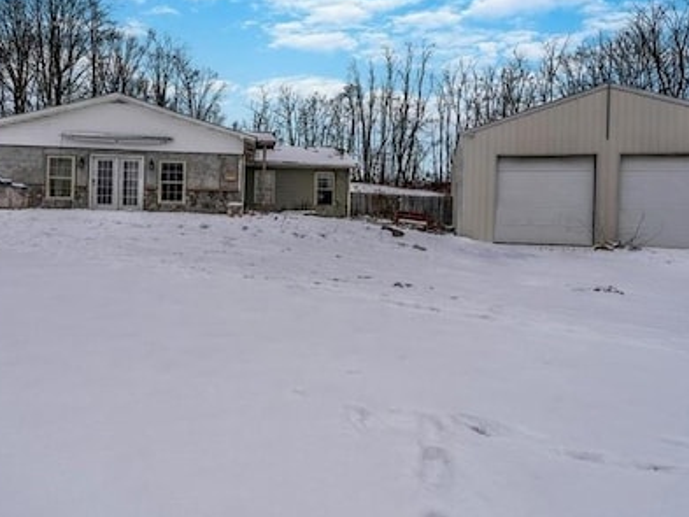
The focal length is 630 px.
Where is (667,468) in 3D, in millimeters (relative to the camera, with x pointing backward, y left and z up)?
(-2851, -1342, -875)

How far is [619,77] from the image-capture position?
31836 millimetres

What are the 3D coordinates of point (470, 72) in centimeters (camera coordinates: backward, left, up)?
(-3817, -753, 1123)

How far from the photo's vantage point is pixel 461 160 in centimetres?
1703

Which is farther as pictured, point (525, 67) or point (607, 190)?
point (525, 67)

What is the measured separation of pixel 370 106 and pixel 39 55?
20.0 m

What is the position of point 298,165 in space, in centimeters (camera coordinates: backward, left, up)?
(-2335, 173, 350)

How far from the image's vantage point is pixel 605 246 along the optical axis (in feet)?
50.5

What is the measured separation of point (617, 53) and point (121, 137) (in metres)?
24.9

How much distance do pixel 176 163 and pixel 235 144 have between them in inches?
76.6

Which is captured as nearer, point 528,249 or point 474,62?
point 528,249

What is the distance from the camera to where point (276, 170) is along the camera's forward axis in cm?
2362

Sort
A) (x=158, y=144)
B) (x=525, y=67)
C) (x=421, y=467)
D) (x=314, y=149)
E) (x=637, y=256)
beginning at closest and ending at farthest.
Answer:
(x=421, y=467) < (x=637, y=256) < (x=158, y=144) < (x=314, y=149) < (x=525, y=67)

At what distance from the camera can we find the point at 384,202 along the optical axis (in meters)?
24.4

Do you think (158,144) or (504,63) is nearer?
(158,144)

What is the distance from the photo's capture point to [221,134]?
19.1 m

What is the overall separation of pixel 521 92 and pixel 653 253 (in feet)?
79.1

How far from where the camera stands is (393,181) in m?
40.1

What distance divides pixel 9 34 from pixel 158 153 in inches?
784

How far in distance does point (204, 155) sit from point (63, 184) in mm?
4326

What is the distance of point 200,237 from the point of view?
40.2ft

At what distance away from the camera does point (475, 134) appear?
651 inches

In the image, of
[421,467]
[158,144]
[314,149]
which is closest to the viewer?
[421,467]
